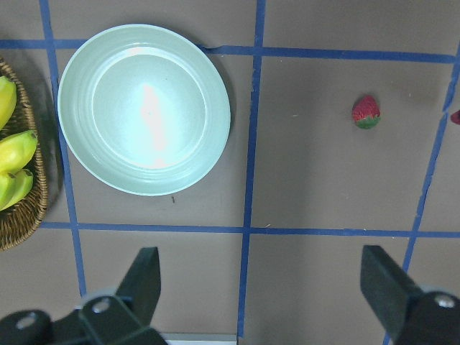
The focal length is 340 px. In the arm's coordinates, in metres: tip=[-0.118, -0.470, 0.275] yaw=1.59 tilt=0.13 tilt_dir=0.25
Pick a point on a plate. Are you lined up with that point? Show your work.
Plate: at (144, 108)
Going straight down, the gripper lands at: (242, 130)
Error right in the picture ≈ -0.116 m
Error up in the picture ≈ 0.032 m
Picture right, in the arm's axes = (cos(yaw), sin(yaw)) = (cos(1.59), sin(1.59)) = (-0.019, 1.000)
Picture up, in the arm's axes = (-sin(yaw), cos(yaw)) = (-1.000, -0.019)
Move = error right × picture right + error up × picture up = -0.116 × (-0.019, 1.000) + 0.032 × (-1.000, -0.019) = (-0.030, -0.117) m
Goal = tip + move = (-0.118, -0.470) + (-0.030, -0.117) = (-0.148, -0.587) m
Length of the move = √((-0.030)² + (-0.117)²) = 0.121 m
Lined up (within 0.02 m)? 0.121 ≥ 0.02, so no
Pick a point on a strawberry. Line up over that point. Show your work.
Strawberry: at (366, 111)
Going straight down, the gripper lands at: (242, 130)
Error right in the picture ≈ 0.143 m
Error up in the picture ≈ 0.024 m
Picture right, in the arm's axes = (cos(yaw), sin(yaw)) = (cos(1.59), sin(1.59)) = (-0.019, 1.000)
Picture up, in the arm's axes = (-sin(yaw), cos(yaw)) = (-1.000, -0.019)
Move = error right × picture right + error up × picture up = 0.143 × (-0.019, 1.000) + 0.024 × (-1.000, -0.019) = (-0.027, 0.143) m
Goal = tip + move = (-0.118, -0.470) + (-0.027, 0.143) = (-0.145, -0.327) m
Length of the move = √((-0.027)² + 0.143²) = 0.146 m
Already lined up (within 0.02 m)? 0.146 ≥ 0.02, so no
